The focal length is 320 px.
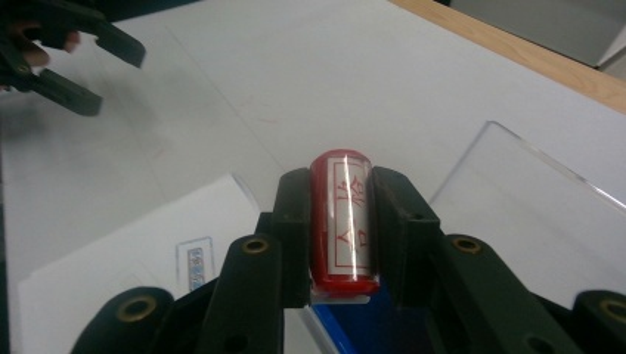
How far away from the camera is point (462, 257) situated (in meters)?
0.066

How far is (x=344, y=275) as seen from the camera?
86mm

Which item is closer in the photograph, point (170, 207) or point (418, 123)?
point (170, 207)

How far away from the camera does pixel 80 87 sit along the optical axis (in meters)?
0.232

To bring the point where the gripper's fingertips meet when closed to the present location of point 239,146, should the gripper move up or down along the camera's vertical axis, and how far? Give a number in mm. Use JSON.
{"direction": "up", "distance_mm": 33}

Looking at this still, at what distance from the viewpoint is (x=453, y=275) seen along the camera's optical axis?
0.206 feet

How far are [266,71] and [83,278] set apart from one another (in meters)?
0.258

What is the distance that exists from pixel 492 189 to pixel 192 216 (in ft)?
0.752

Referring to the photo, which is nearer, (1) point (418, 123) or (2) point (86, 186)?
(2) point (86, 186)

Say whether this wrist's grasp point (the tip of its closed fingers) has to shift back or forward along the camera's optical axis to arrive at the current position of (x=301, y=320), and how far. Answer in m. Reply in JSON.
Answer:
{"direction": "forward", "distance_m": 0.076}

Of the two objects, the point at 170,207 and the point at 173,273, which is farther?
the point at 170,207

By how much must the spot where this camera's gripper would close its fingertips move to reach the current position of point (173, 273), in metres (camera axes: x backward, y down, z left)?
(-0.094, 0.056, 0.099)

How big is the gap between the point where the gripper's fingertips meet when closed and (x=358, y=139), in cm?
18.2

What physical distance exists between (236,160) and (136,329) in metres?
0.227

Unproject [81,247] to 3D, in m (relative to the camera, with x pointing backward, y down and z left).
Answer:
(-0.223, 0.050, 0.162)

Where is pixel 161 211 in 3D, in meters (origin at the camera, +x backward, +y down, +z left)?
(-0.237, 0.026, 0.112)

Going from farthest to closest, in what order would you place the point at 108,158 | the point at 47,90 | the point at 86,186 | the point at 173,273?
1. the point at 108,158
2. the point at 86,186
3. the point at 47,90
4. the point at 173,273

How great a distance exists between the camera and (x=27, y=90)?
0.227 m

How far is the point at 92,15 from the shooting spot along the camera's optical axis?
26.6 cm

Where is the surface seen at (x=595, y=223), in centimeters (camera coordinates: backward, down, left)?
(-22.9, 3.4, -20.3)

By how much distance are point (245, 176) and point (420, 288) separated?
0.669 feet

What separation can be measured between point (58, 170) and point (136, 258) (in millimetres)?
127

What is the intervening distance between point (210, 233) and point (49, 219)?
0.415ft

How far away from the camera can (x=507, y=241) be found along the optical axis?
22.1 cm

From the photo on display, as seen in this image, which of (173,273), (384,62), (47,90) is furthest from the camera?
(384,62)

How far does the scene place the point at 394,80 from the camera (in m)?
0.344

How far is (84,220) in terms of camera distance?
0.779 ft
